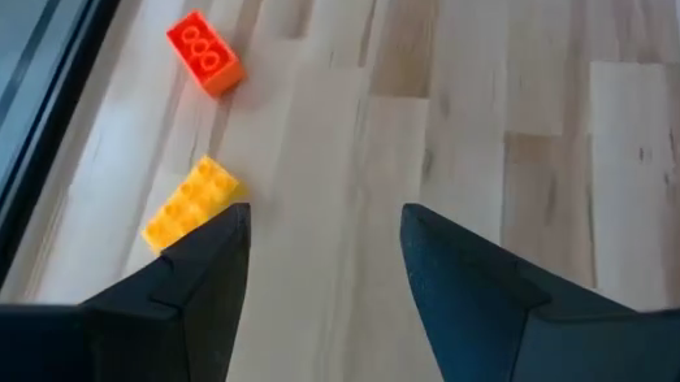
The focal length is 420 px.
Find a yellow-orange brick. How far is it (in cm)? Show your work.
Location: (208, 191)
Endpoints: (157, 253), (226, 171)
Size in pixels = √((226 - 157)² + (253 - 171)²) = 107 px
Real size ≈ 6.4 cm
Distance = focal length · real size / size in pixels = 420 · 6.4 / 107 = 25.1 cm
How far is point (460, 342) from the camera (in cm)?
7.8
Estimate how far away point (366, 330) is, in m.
0.227
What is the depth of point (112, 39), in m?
0.368
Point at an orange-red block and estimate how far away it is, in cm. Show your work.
Location: (208, 57)
Endpoints: (187, 68), (223, 40)
Size in pixels = √((223 - 187)² + (68 - 40)²) = 46 px
Real size ≈ 3.3 cm
Distance = focal length · real size / size in pixels = 420 · 3.3 / 46 = 30.1 cm
